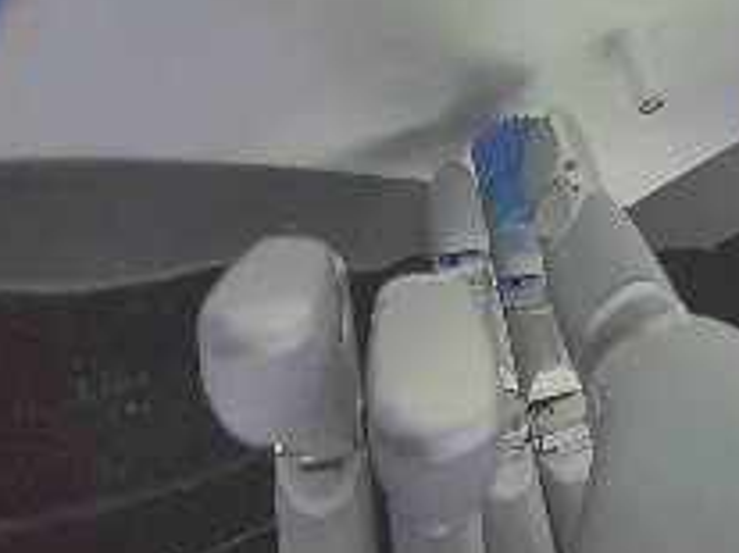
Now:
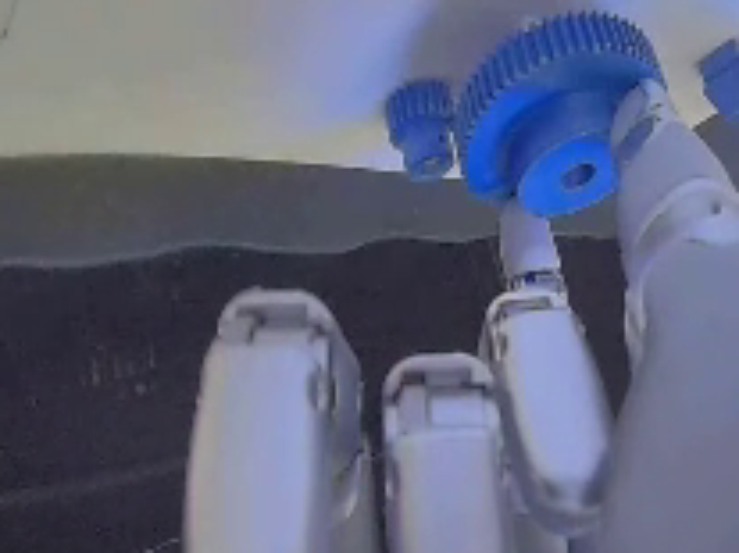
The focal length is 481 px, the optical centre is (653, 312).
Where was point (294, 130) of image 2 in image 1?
[352, 142]
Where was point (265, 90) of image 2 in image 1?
[328, 96]
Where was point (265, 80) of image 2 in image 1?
[331, 83]
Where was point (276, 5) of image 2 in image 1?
out of view
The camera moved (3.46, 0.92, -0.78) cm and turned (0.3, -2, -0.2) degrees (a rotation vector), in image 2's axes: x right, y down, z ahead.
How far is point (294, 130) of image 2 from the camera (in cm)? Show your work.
Match in image 1: (352, 142)
Lens distortion: too large to triangulate
Estimated depth ≈ 11.7 cm
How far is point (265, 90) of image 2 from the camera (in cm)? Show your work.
Match in image 1: (328, 96)
Lens distortion: too large to triangulate
Estimated depth ≈ 9.7 cm
